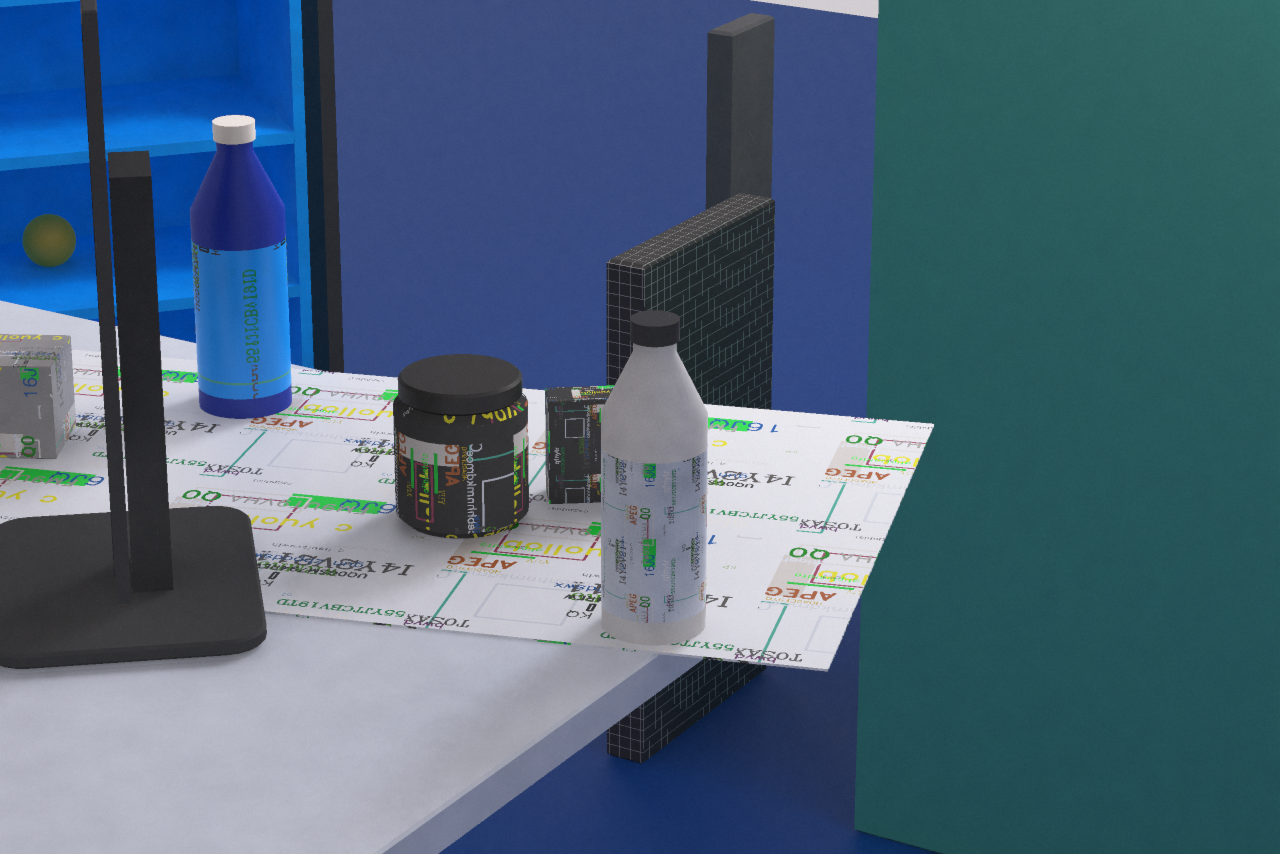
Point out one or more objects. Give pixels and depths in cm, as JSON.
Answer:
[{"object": "jar", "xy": [461, 446], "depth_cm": 212.7}]

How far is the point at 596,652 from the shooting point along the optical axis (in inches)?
78.58

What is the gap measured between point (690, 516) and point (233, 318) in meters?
0.49

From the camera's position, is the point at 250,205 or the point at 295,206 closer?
the point at 250,205

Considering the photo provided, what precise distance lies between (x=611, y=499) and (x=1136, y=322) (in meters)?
1.35

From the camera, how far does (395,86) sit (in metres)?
6.51

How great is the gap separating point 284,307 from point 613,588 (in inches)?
18.37

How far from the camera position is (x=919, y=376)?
3.38m

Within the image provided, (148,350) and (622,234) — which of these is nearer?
(148,350)

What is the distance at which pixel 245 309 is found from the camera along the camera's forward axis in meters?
2.33

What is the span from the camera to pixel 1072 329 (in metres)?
3.27

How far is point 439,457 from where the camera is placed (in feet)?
6.99

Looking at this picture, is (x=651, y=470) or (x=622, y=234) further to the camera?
(x=622, y=234)

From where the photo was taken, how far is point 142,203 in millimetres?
1961

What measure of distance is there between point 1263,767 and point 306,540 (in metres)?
1.46

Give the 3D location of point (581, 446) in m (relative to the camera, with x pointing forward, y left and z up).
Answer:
(2.199, 0.039, -0.013)

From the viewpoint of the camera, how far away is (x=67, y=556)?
2.10m

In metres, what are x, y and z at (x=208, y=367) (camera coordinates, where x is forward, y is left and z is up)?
(2.357, 0.310, 0.043)
